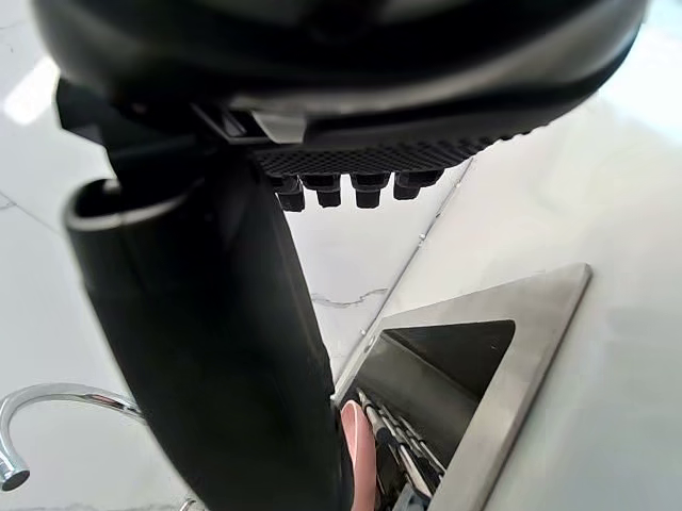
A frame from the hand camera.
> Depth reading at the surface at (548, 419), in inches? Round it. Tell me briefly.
The surface at (548, 419) lies at roughly 5 inches from the camera.
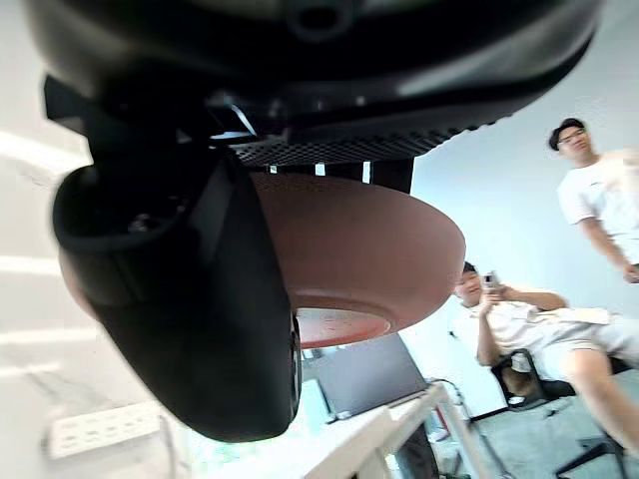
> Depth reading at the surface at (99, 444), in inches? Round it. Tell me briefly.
The surface at (99, 444) lies at roughly 25 inches from the camera.
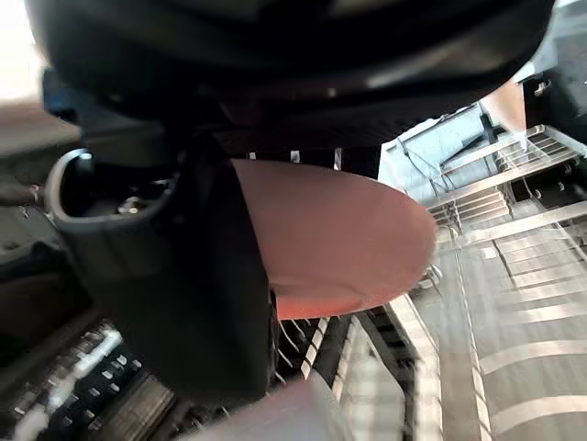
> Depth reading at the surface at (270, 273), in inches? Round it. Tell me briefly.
The surface at (270, 273) lies at roughly 3 inches from the camera.
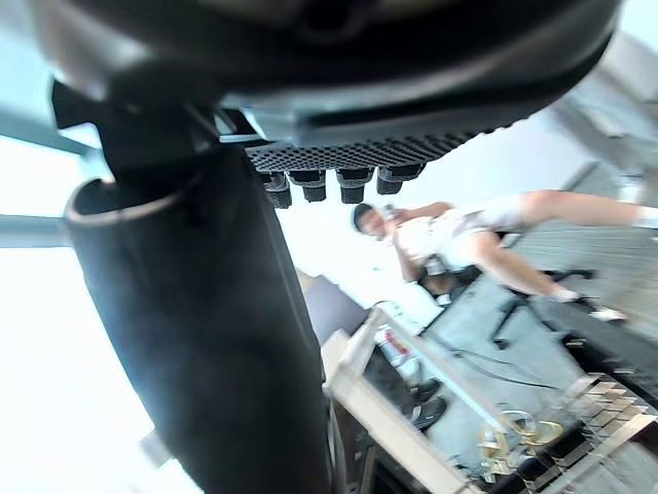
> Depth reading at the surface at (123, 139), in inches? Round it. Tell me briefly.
The surface at (123, 139) lies at roughly 2 inches from the camera.
